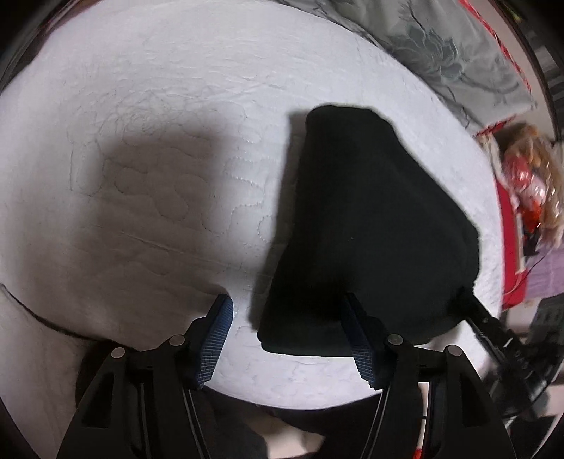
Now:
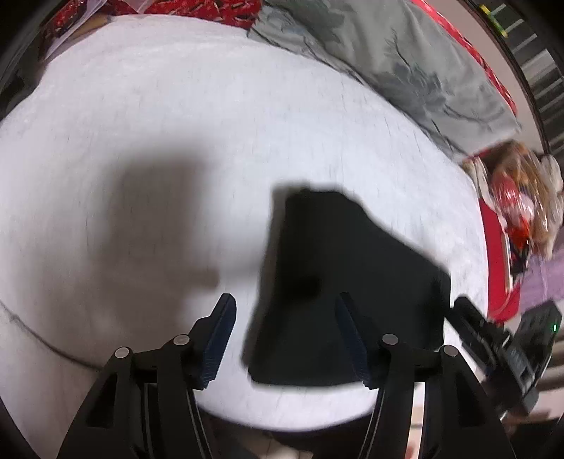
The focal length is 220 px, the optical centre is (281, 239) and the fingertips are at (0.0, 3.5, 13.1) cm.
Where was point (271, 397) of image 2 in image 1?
[284, 370]
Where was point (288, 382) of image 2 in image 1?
[306, 352]
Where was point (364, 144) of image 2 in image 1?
[384, 92]
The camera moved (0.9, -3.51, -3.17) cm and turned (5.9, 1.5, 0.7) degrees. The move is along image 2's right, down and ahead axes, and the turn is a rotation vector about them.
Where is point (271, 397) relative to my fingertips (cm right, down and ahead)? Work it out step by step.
Match in image 1: (284, 370)
Lens distortion: too large to triangulate
Depth ≈ 14.2 cm
Right of the camera ≈ -0.8 cm
Down from the camera ≈ 12.6 cm
Offset = (right, down, depth) - fingertips = (-0.8, 12.6, 14.2) - (0.0, 3.5, 13.1) = (-0.8, 9.1, 1.1) cm
Would the fingertips close on that exact spot? no
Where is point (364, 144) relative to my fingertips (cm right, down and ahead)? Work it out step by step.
Match in image 1: (384, 92)
Lens distortion: too large to triangulate
Depth ≈ 25.7 cm
Right of the camera ≈ 11.0 cm
Down from the camera ≈ -12.6 cm
Offset = (right, down, depth) - fingertips = (11.0, -12.6, 25.7) - (0.0, 3.5, 13.1) = (11.0, -16.1, 12.6) cm
Would the fingertips close on that exact spot? no
